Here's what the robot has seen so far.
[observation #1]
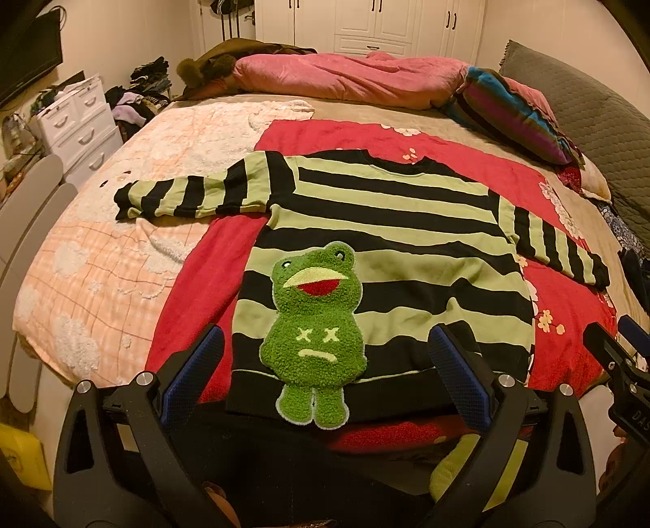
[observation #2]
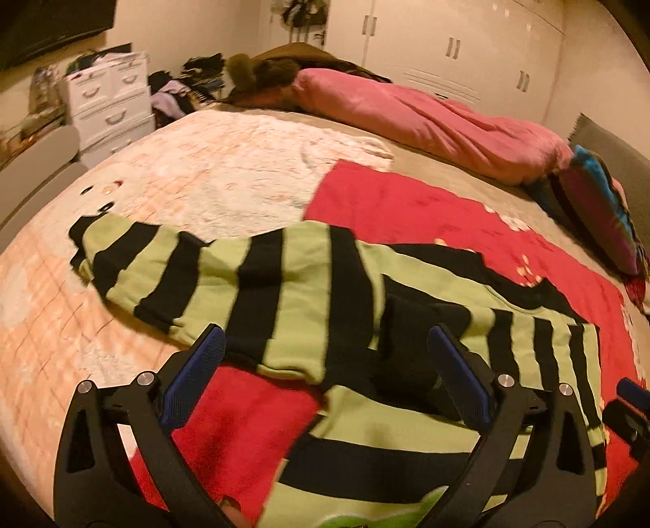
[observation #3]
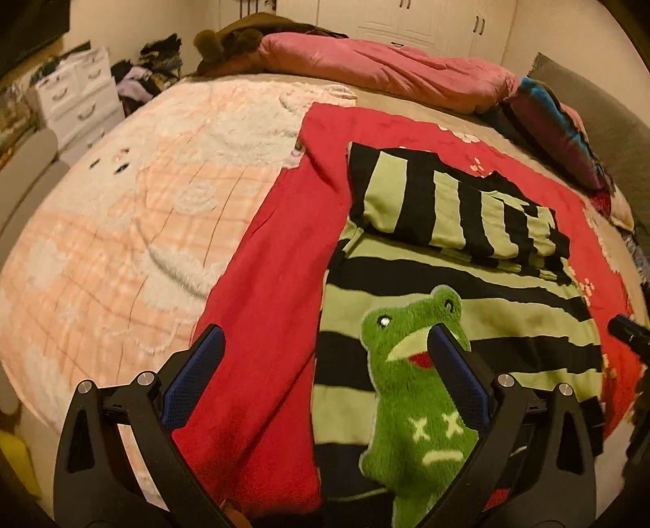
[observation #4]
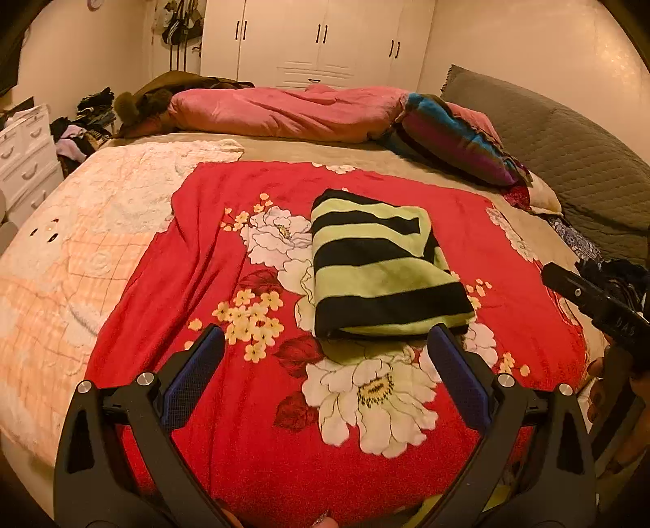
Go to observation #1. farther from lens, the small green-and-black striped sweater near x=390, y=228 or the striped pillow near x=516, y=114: The striped pillow.
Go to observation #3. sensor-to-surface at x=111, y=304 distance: 18.9 centimeters.
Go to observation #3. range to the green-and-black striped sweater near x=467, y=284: 22.4 centimeters.
